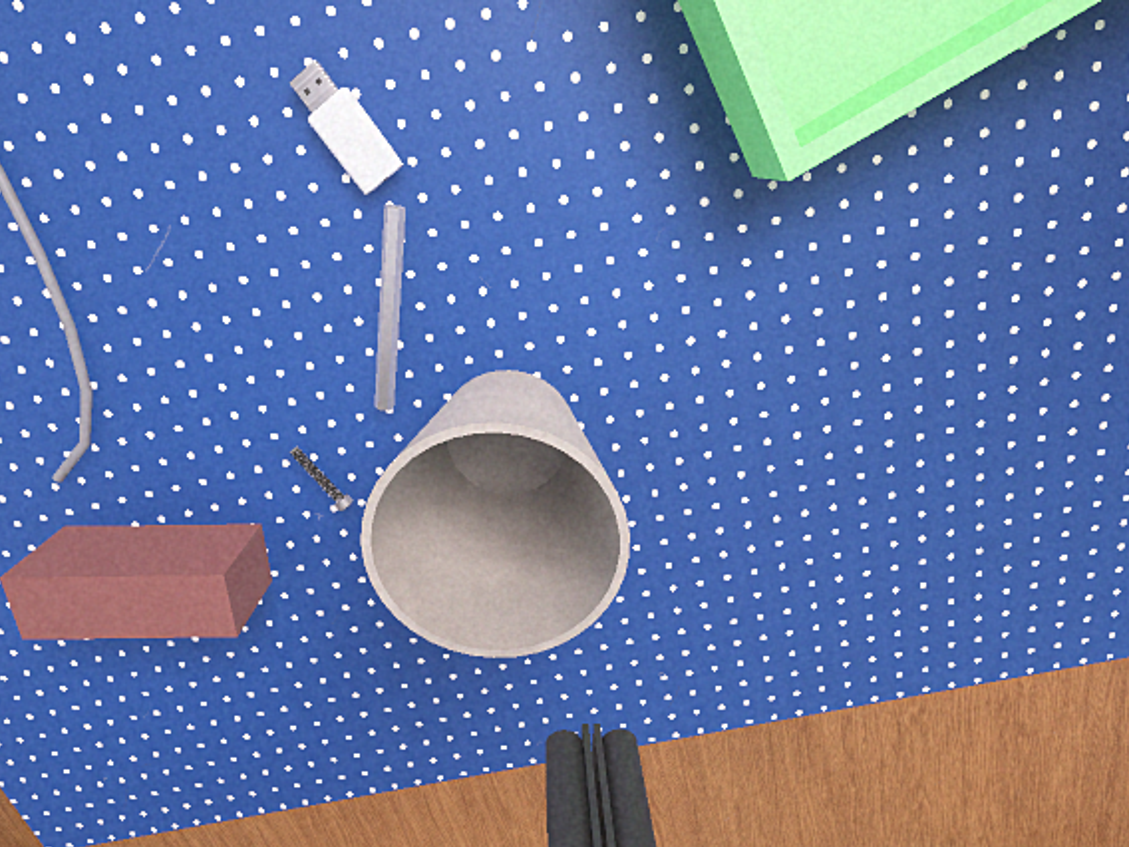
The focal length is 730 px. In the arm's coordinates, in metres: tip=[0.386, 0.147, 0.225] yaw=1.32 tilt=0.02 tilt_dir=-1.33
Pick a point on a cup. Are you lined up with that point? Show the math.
Cup: pixel (497, 523)
Going straight down, the gripper lands at: (561, 414)
Offset right in the picture ≈ -0.026 m
Offset up in the picture ≈ -0.039 m
Picture right, in the arm's axes = (cos(yaw), sin(yaw)) = (cos(1.32), sin(1.32)) = (0.248, 0.969)
Picture up, in the arm's axes = (-sin(yaw), cos(yaw)) = (-0.969, 0.248)
Move = offset right * picture right + offset up * picture up = -0.026 * (0.248, 0.969) + (-0.039) * (-0.969, 0.248) = (0.031, -0.035) m
New position = tip + move = (0.386, 0.147) + (0.031, -0.035) = (0.417, 0.112) m
Length of the move = sqrt(0.031^2 + (-0.035)^2) = 0.047 m
Lined up (within 0.02 m)? 0.047 >= 0.02, so no
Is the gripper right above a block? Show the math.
Block: pixel (140, 581)
Going straight down, the gripper lands at: (561, 414)
Offset right in the picture ≈ -0.168 m
Offset up in the picture ≈ -0.056 m
Picture right, in the arm's axes = (cos(yaw), sin(yaw)) = (cos(1.32), sin(1.32)) = (0.248, 0.969)
Picture up, in the arm's axes = (-sin(yaw), cos(yaw)) = (-0.969, 0.248)
Move = offset right * picture right + offset up * picture up = -0.168 * (0.248, 0.969) + (-0.056) * (-0.969, 0.248) = (0.013, -0.177) m
New position = tip + move = (0.386, 0.147) + (0.013, -0.177) = (0.399, -0.030) m
Length of the move = sqrt(0.013^2 + (-0.177)^2) = 0.177 m
Lined up (within 0.02 m)? 0.177 >= 0.02, so no
